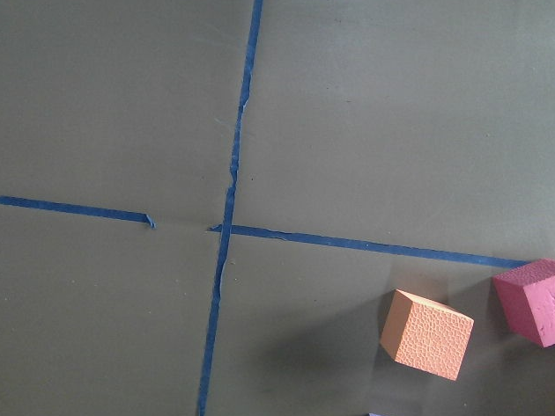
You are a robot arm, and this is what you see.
<question>In this photo, does the spot at (181,373) lie less than 20 centimeters from the point the shot was taken from? Answer yes or no.</question>
<answer>no</answer>
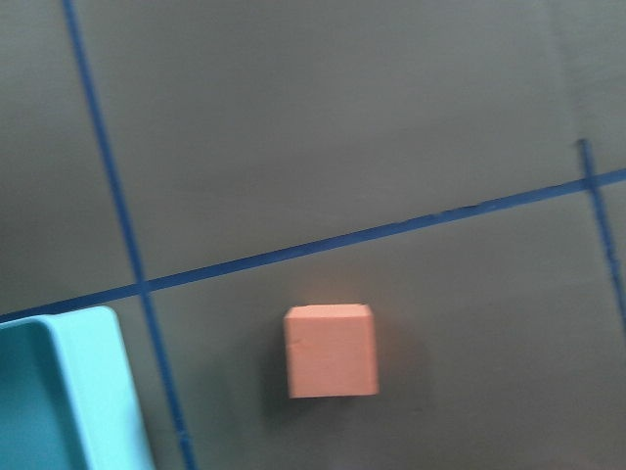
<question>In this photo, does the spot at (526,227) lie less than 55 centimeters from the point the shot was taken from? Answer yes or no.</question>
<answer>yes</answer>
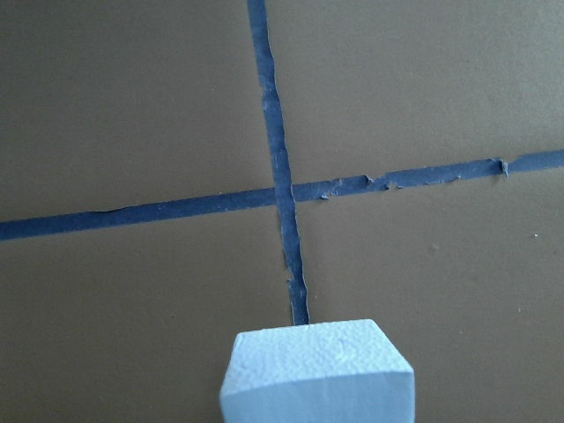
<question>In this photo, does the spot at (126,219) lie less than 10 centimeters from the point the shot was taken from? Answer yes or no.</question>
<answer>no</answer>
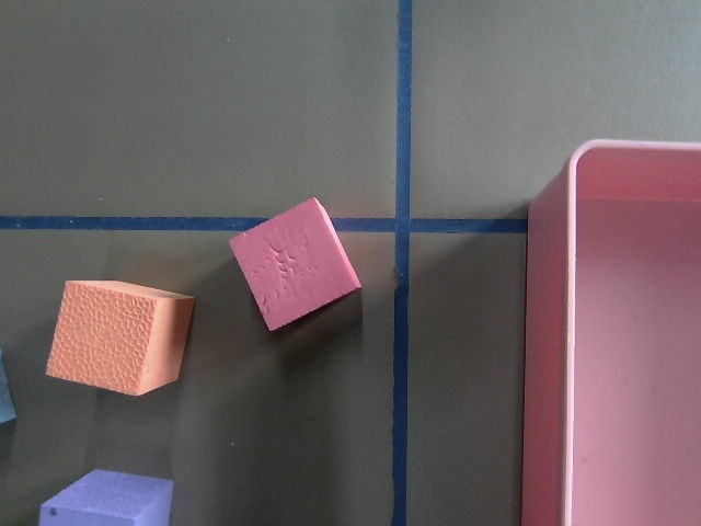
<question>In this photo, does the spot at (564,230) lie less than 20 centimeters from the point the shot was taken from? Answer yes or no.</question>
<answer>no</answer>
